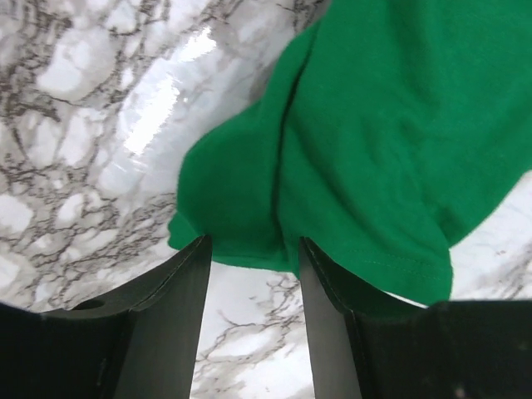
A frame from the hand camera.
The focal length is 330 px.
In which lateral direction, left or right, does the green fabric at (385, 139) sit relative to the gripper? Answer in a sentence.
Answer:
The lateral correction needed for the green fabric is to the right.
